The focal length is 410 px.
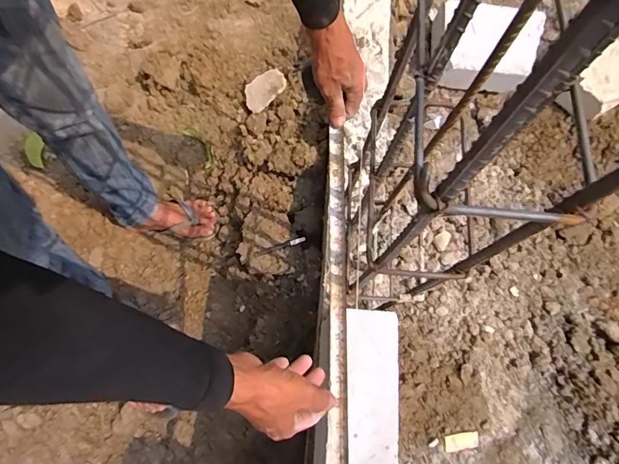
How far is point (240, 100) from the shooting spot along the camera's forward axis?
1120 millimetres

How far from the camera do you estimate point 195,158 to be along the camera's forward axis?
110.3 cm

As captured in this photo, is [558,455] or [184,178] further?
[184,178]

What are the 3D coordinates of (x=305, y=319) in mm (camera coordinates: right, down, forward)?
(-9, 188, 885)

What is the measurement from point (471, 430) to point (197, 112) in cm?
101.1

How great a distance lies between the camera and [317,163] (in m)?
0.978

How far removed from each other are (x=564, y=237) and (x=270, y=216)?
0.805 meters

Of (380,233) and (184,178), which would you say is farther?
(184,178)

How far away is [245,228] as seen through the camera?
3.076ft

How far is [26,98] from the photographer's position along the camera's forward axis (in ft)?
2.030

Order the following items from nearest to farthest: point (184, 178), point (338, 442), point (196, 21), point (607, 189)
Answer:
point (607, 189), point (338, 442), point (184, 178), point (196, 21)

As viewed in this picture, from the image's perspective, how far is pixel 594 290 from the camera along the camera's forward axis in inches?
42.29

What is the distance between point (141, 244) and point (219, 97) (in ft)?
1.461

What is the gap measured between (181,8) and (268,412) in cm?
129.5

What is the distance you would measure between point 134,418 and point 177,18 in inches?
43.98

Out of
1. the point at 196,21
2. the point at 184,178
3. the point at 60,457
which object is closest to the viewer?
the point at 60,457

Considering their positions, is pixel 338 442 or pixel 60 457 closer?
pixel 338 442

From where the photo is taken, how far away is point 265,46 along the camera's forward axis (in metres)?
1.214

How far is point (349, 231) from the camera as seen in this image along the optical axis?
54.2 centimetres

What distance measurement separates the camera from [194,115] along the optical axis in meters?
1.157

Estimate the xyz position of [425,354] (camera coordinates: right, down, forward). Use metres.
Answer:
(0.222, 0.234, 0.785)

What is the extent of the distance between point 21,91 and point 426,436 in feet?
2.846

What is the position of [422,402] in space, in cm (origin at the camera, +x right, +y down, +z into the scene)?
(21.2, 31.9, 77.0)
